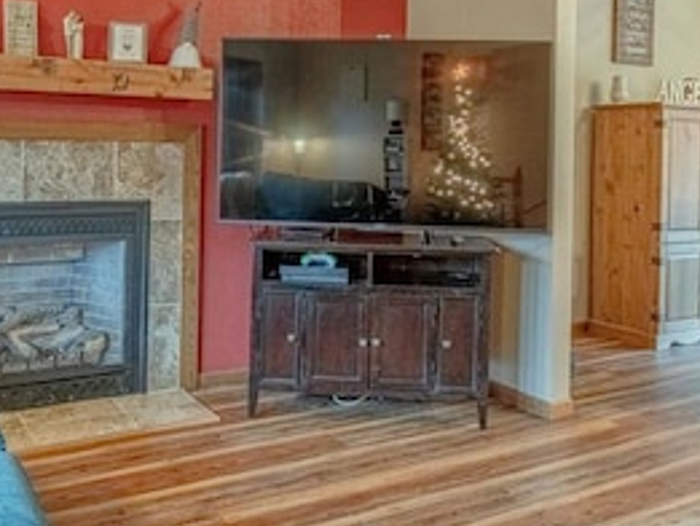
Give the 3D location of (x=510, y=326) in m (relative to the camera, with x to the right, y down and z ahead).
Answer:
(0.73, 0.27, 3.70)

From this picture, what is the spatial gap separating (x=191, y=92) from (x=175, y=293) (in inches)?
36.6

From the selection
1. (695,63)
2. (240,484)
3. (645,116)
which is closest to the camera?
(240,484)

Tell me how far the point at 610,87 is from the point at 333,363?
2.89 m

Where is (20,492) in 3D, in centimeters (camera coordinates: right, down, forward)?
(-65, 44, 157)

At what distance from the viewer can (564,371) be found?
11.6 ft

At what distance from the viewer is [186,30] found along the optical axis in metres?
3.28

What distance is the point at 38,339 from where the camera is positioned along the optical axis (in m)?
3.45

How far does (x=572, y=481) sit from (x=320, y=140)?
5.31ft

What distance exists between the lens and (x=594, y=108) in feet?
16.3

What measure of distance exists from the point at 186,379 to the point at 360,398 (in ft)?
2.73

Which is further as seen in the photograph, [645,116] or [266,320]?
[645,116]

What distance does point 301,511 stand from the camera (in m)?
2.55

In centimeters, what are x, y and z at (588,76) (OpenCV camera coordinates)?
(154, -122, 498)

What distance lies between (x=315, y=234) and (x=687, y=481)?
1806 mm

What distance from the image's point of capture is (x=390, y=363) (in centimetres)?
333

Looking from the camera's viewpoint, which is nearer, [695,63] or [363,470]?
[363,470]

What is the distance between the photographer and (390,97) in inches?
129

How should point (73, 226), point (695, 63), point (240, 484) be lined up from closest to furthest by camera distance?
1. point (240, 484)
2. point (73, 226)
3. point (695, 63)

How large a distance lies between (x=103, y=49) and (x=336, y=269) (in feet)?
4.55

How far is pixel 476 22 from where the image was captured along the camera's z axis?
12.0 ft

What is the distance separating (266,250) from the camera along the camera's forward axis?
330 centimetres

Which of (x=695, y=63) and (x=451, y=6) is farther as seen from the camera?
(x=695, y=63)
